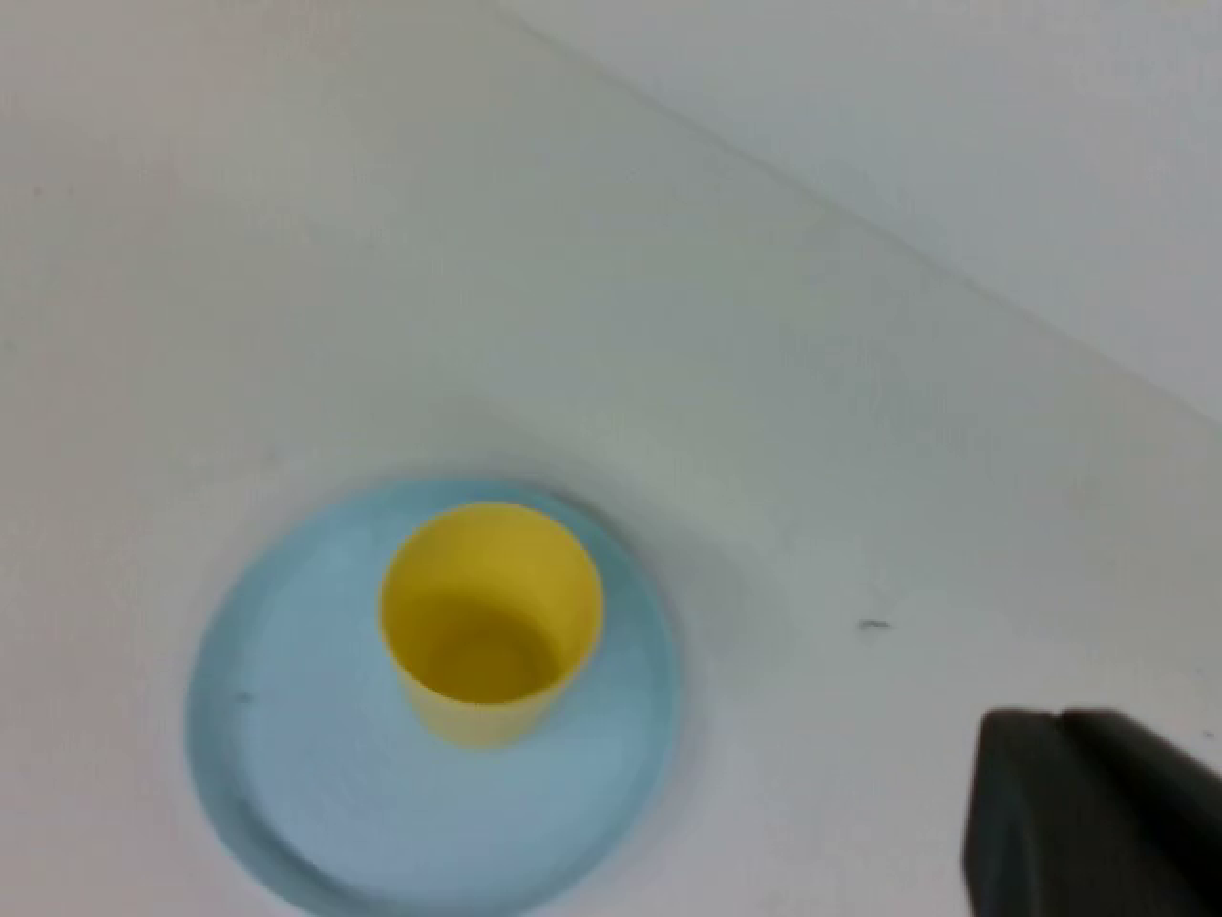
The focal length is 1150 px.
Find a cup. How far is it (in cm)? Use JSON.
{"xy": [493, 591], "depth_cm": 46.6}
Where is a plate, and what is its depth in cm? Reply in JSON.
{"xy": [350, 810], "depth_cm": 44.2}
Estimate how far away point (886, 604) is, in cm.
51.0
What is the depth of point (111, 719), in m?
0.451
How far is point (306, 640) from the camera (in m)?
0.471
